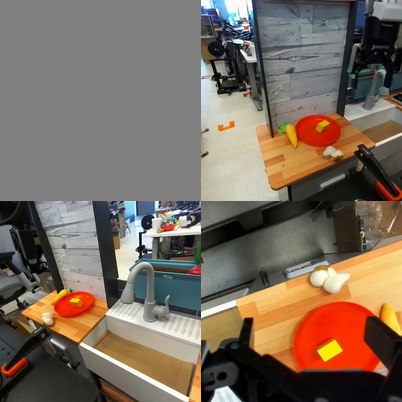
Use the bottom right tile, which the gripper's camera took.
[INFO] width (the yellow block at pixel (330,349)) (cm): 3
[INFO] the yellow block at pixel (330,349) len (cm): 5
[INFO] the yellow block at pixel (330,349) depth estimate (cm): 42
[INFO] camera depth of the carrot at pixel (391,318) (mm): 418
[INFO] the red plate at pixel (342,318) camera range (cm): 43
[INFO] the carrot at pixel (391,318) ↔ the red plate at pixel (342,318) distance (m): 0.09
